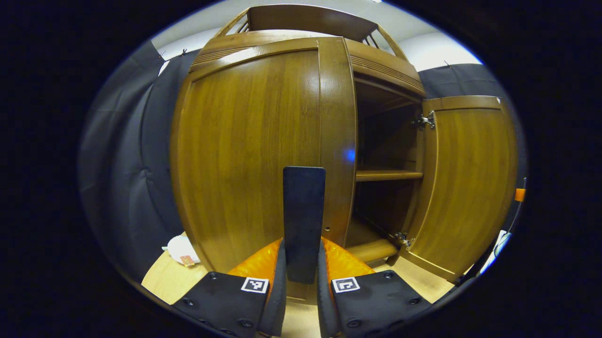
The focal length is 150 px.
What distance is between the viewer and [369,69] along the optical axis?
0.217 m

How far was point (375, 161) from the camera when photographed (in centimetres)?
49.7

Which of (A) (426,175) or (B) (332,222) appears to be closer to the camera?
(B) (332,222)

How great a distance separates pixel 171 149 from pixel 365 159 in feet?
2.004

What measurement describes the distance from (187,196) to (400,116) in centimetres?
55.7

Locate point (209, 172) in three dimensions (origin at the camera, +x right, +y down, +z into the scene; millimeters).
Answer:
(-126, 3, 182)

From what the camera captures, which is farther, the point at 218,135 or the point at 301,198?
the point at 218,135

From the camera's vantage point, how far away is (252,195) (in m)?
0.179

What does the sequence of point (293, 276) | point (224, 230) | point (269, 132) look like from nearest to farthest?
point (293, 276) → point (269, 132) → point (224, 230)

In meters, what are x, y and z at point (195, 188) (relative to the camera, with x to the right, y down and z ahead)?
(-0.160, 0.032, 0.190)

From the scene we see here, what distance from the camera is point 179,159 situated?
184 millimetres

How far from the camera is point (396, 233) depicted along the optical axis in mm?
368

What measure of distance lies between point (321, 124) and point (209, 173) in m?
0.163

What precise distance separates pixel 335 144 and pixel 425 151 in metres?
0.299

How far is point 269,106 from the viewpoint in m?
0.161

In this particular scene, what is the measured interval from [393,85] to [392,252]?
529 mm

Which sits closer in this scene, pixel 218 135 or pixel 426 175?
pixel 218 135

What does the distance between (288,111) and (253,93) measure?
0.186 ft

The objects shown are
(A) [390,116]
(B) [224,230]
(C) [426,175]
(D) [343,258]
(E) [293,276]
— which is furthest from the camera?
(A) [390,116]

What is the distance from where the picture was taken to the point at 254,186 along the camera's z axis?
0.177m

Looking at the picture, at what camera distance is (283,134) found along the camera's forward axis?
0.538 feet

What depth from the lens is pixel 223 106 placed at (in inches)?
6.56

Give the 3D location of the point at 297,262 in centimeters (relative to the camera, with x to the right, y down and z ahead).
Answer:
(-0.3, 9.7, 11.6)
